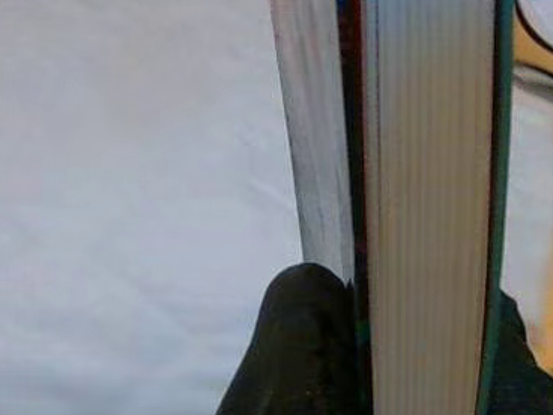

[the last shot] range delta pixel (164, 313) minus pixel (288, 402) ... 0.274m
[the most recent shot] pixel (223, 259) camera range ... 0.360m
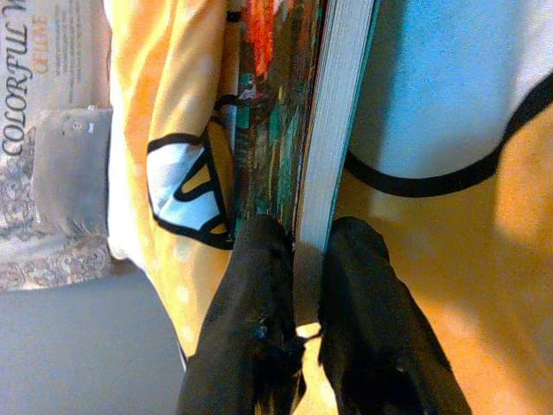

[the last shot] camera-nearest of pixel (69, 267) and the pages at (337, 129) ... the pages at (337, 129)
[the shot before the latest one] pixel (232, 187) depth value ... 0.404m
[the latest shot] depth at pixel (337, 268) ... 0.074m
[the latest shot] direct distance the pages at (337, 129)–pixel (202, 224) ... 0.146m
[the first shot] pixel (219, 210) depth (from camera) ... 0.388m
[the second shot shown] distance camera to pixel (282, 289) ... 0.068m
